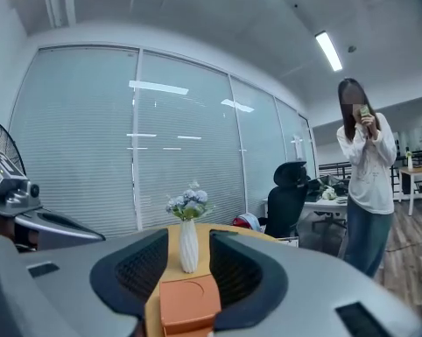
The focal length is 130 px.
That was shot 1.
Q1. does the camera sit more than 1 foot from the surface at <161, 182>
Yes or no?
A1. Yes.

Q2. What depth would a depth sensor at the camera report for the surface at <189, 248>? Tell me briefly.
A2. Somewhere near 1.4 feet.

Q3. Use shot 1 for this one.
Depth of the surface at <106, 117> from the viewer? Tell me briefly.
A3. Around 2.5 feet.

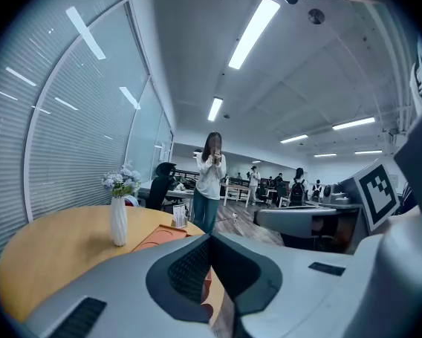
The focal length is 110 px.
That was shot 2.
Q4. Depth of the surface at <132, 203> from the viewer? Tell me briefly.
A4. I'd say 3.1 feet.

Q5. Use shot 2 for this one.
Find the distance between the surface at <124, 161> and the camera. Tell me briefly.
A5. Approximately 4.0 feet.

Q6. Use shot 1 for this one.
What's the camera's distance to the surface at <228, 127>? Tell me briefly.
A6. Somewhere near 4.7 feet.

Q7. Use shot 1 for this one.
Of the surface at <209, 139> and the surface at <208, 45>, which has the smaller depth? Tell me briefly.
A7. Should be the surface at <209, 139>.

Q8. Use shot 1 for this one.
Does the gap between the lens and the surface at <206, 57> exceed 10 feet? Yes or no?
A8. No.

